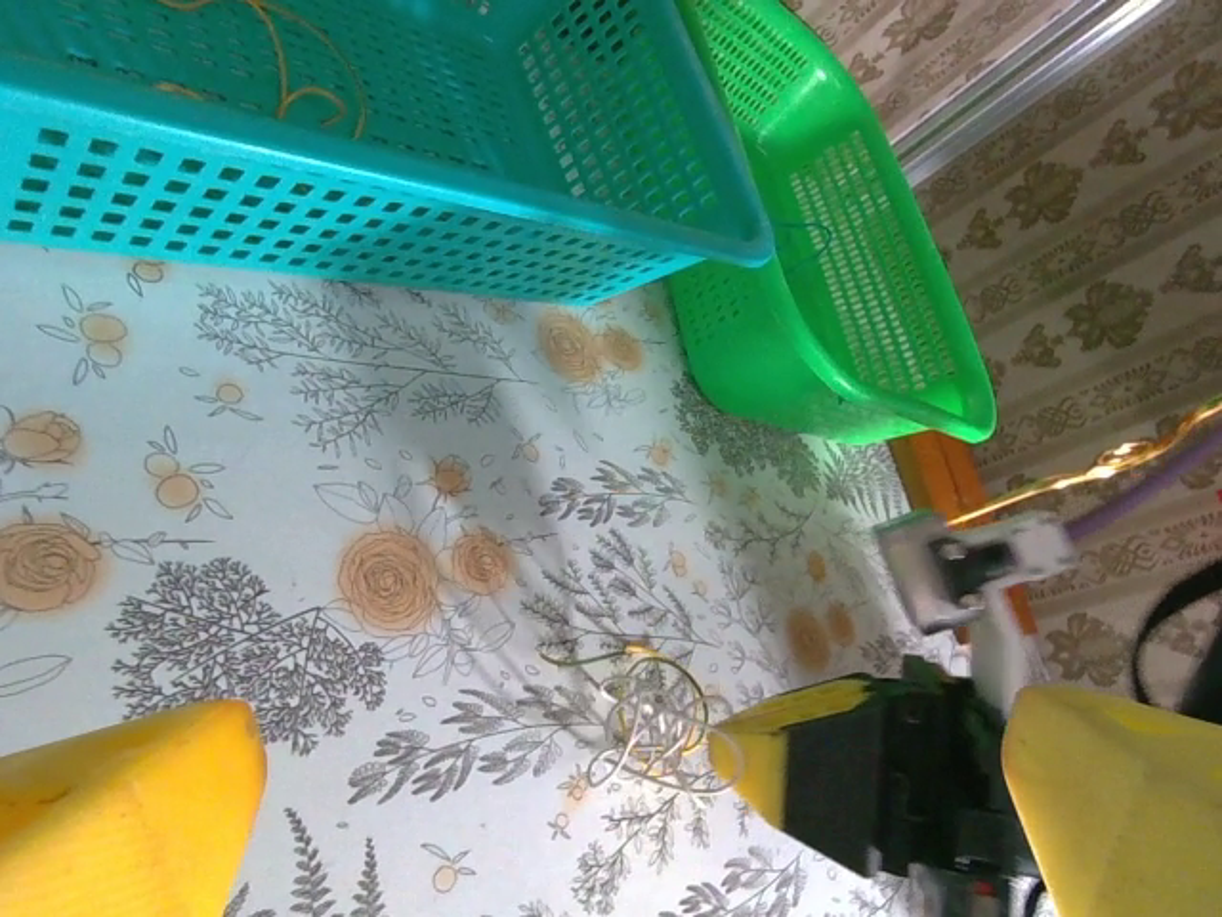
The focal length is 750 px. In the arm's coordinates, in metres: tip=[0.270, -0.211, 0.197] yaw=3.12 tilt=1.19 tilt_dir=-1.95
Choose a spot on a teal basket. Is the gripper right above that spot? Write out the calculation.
Teal basket: pixel (545, 151)
Going straight down, the gripper lands at: (207, 861)
Offset right in the picture ≈ 0.073 m
Offset up in the picture ≈ 0.377 m
Picture right, in the arm's axes = (cos(yaw), sin(yaw)) = (cos(3.12), sin(3.12)) = (-1.000, 0.022)
Picture up, in the arm's axes = (-sin(yaw), cos(yaw)) = (-0.022, -1.000)
Move = offset right × picture right + offset up × picture up = 0.073 × (-1.000, 0.022) + 0.377 × (-0.022, -1.000) = (-0.081, -0.375) m
Goal = tip + move = (0.270, -0.211) + (-0.081, -0.375) = (0.189, -0.586) m
Distance to move = √((-0.081)² + (-0.375)²) = 0.384 m
Lined up (within 0.02 m)? 0.384 ≥ 0.02, so no
